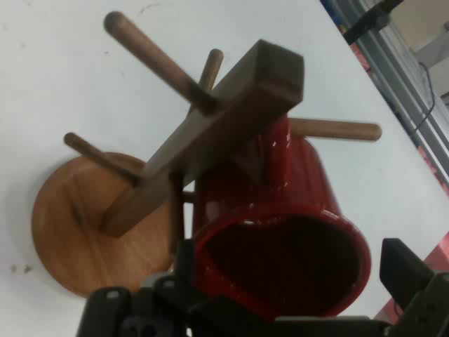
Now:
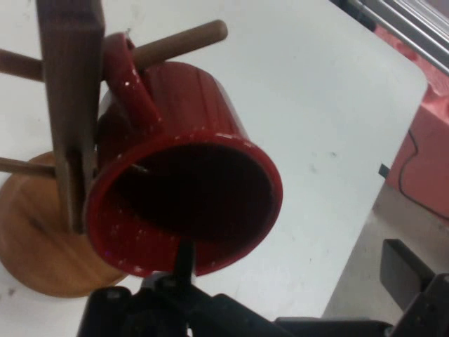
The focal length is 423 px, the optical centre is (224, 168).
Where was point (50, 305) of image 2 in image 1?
[58, 295]
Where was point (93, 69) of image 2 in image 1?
[261, 125]
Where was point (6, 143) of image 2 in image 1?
[76, 129]
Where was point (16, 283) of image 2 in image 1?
[37, 262]
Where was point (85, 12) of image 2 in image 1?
[295, 86]
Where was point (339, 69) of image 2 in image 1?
[382, 175]
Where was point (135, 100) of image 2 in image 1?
[279, 161]
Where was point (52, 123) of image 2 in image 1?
[188, 149]
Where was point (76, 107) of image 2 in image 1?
[219, 146]
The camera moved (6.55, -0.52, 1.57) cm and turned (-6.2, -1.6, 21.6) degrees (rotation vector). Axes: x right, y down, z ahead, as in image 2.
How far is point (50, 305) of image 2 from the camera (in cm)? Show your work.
In image 1: (58, 295)
Lens distortion: small
Corrected for the turn = (58, 295) rotated by (6.2, 1.6, -21.6) degrees = (124, 294)
Parallax in x = 124 - 50 = 74 px
Pixels from centre = 124 - 224 = -100 px
Depth = (focal length · move right - pixels from centre · move ahead) / parallax = (423 · 6.55 - (-100) · 1.57) / 74 = (2770.65 - (-157)) / 74 = 2927.65 / 74 = 39.6 cm
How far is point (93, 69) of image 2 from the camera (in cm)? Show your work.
In image 1: (261, 125)
Lens distortion: small
Corrected for the turn = (261, 125) rotated by (6.2, 1.6, -21.6) degrees = (246, 66)
Parallax in x = 246 - 93 = 153 px
Pixels from centre = 246 - 224 = 22 px
Depth = (focal length · move right - pixels from centre · move ahead) / parallax = (423 · 6.55 - 22 · 1.57) / 153 = (2770.65 - 34.54) / 153 = 2736.11 / 153 = 17.9 cm
